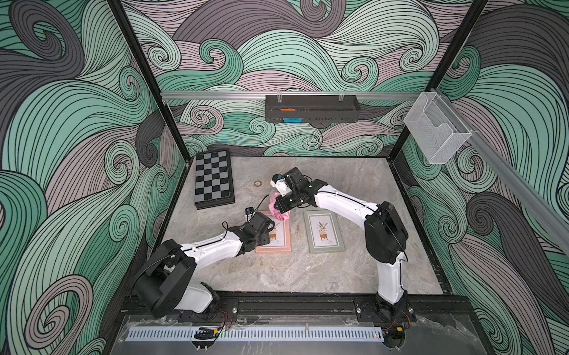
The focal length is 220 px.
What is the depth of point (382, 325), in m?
0.72
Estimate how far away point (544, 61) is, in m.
0.55
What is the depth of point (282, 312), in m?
0.76
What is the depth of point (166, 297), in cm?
41.6
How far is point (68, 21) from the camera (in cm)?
57.2
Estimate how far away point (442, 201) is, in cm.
90.3
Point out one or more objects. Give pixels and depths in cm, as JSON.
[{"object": "white slotted cable duct", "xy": [181, 333], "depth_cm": 71.1}, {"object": "black white chessboard", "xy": [214, 184], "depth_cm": 106.7}]
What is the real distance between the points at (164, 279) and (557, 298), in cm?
93.4
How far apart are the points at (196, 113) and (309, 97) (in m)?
0.56
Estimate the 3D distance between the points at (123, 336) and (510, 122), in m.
1.38
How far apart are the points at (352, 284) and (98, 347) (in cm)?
85.7
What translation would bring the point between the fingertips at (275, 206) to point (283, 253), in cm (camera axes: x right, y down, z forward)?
3.2, 19.0, -2.0
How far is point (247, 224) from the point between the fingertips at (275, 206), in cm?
21.9
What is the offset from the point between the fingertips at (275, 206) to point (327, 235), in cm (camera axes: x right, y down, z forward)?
22.1, 12.9, 1.7
